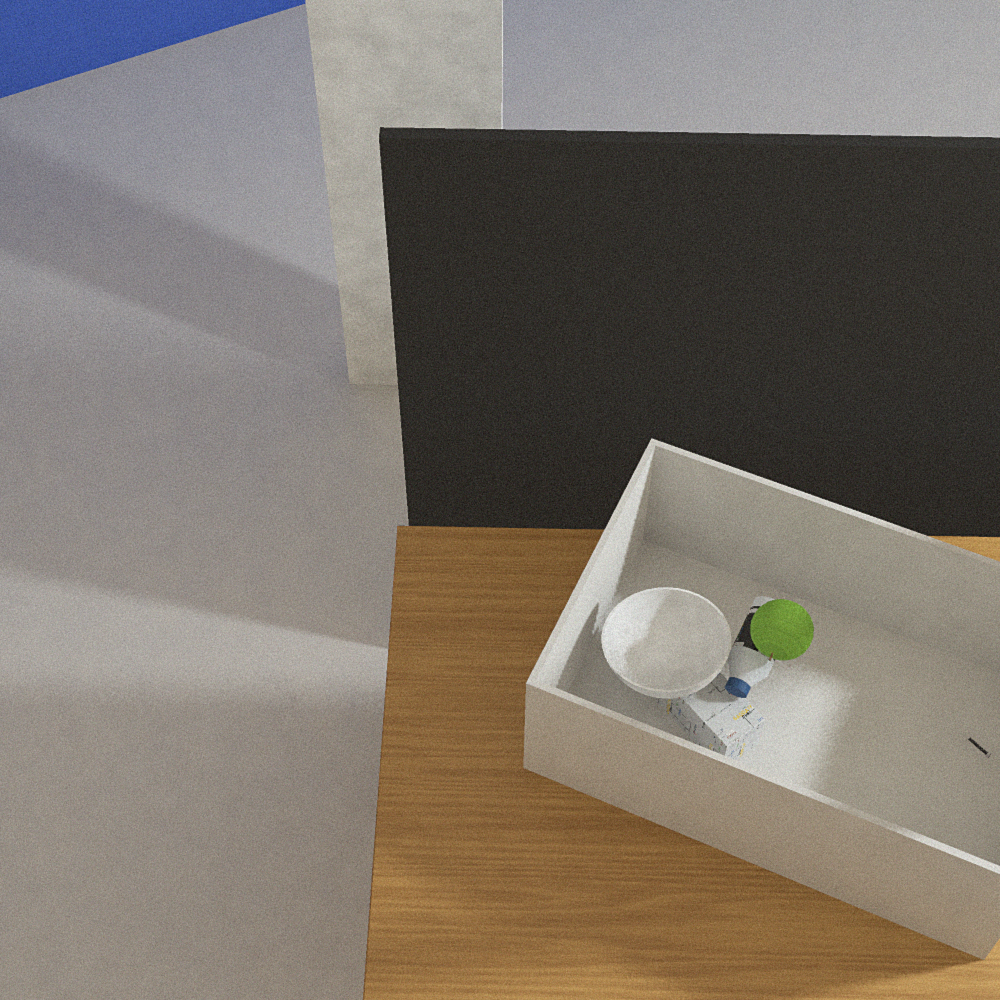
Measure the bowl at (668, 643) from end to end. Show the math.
Actual size ≈ 15.3 cm
Endpoints: (624, 599), (708, 683)
Size in the image = √((708 - 624)² + (683 - 599)²) = 119 px
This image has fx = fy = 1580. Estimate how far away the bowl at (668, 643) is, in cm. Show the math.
Depth = focal length × actual size / size in the image = 1580 × 15.3 / 119 = 203.1 cm
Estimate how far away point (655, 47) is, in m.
4.028
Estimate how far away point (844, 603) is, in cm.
213.7
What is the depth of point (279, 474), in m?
3.229
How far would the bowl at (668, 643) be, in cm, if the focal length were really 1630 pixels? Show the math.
Depth = focal length × actual size / size in the image = 1630 × 15.3 / 119 = 209.6 cm
